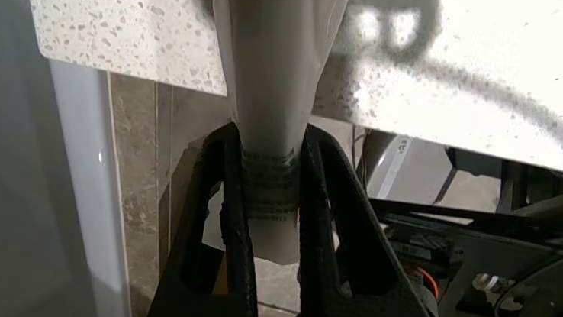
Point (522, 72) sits 0.248 metres from the camera.
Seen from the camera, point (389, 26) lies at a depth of 0.243 metres.
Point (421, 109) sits 0.270 metres from the camera.
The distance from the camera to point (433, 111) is 0.269 metres.
